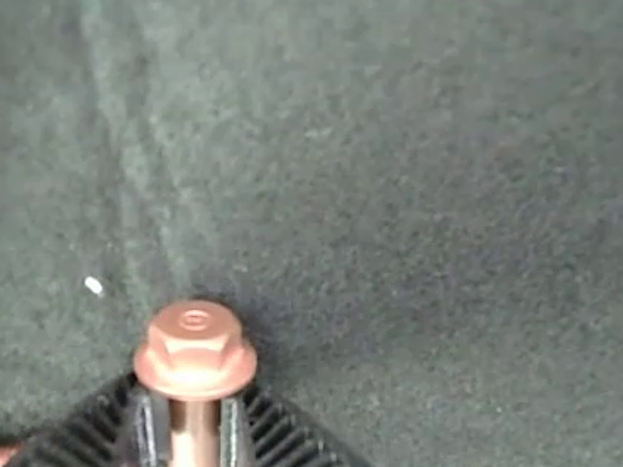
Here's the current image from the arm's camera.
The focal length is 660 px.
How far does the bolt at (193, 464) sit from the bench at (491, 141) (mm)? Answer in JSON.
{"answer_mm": 83}

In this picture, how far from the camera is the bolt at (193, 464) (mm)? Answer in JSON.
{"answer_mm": 125}

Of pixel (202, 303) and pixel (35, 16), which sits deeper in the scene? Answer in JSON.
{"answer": "pixel (202, 303)"}

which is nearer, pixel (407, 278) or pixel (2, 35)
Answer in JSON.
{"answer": "pixel (2, 35)"}

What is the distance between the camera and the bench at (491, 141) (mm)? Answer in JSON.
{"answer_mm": 126}

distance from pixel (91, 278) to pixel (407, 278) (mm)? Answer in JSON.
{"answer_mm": 62}

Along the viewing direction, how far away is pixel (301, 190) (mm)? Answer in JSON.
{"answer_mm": 124}

